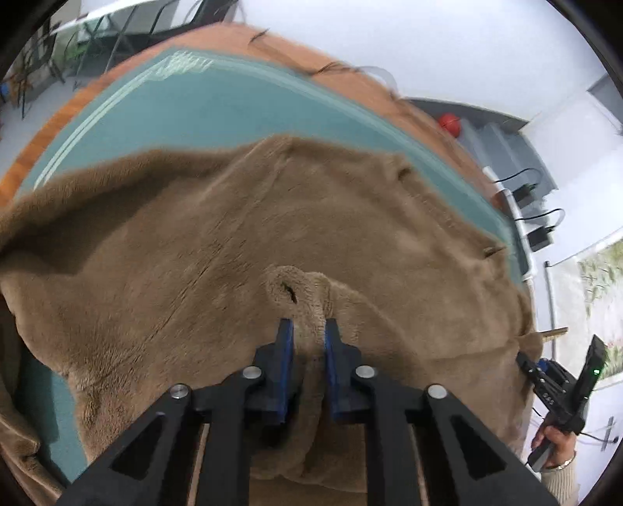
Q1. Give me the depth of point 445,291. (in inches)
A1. approximately 7.8 in

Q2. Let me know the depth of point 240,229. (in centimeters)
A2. approximately 14.4 cm

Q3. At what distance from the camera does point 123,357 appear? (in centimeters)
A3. approximately 9.4 cm

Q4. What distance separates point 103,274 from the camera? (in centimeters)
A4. approximately 10.3 cm

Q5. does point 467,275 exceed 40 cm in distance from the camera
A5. nope

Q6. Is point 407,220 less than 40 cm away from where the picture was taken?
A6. yep

